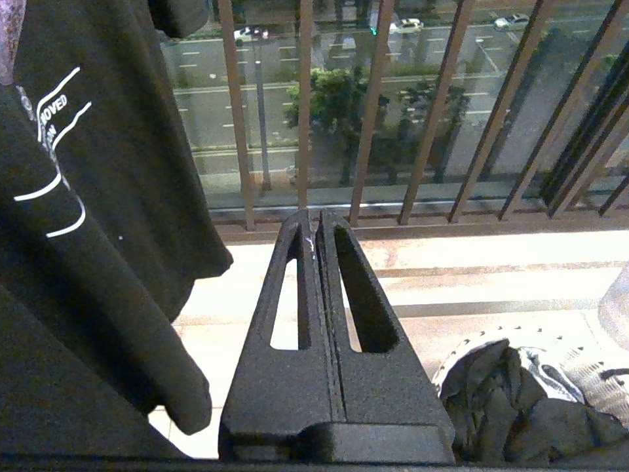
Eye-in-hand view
Q1. Camera distance of the spot at (x=460, y=126) in meters?
A1. About 1.069 m

Q2. Between the spot at (x=460, y=126) and the spot at (x=625, y=412), how far is it in meters?
A2. About 0.677 m

Q3. Estimate how far the spot at (x=384, y=61) lies from the spot at (x=531, y=131) in the physical scene. Give it in meters.
A3. About 0.423 m

Q4. How far are the spot at (x=610, y=260) and the spot at (x=442, y=33) from each other in meters?
A4. About 0.747 m

Q5. I'd like the distance from the camera to the spot at (x=442, y=33). Give it in meters.
A5. About 0.909 m

Q6. Which of the two, the spot at (x=529, y=87) or the spot at (x=625, y=412), is further from the camera?
A6. The spot at (x=529, y=87)

